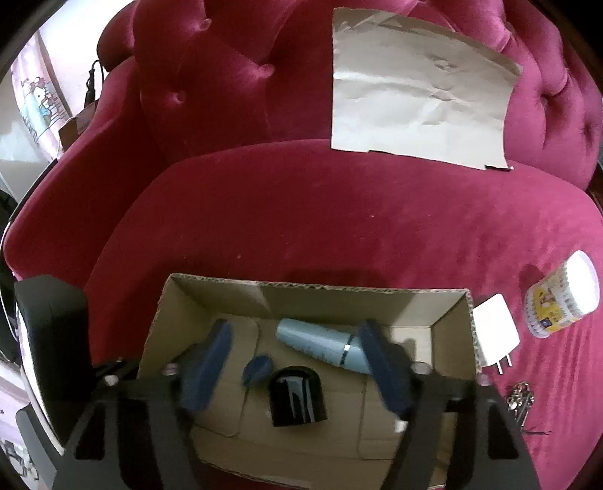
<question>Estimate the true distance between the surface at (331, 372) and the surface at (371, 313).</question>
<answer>About 5.6 cm, straight-line.</answer>
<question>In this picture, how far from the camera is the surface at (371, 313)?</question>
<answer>Roughly 14.9 cm from the viewpoint.</answer>
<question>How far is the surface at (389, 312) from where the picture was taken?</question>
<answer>14.4 cm.</answer>
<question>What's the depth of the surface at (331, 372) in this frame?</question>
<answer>The surface at (331, 372) sits about 16.1 cm away.</answer>
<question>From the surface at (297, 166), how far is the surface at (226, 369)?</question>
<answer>Approximately 26.2 cm.</answer>
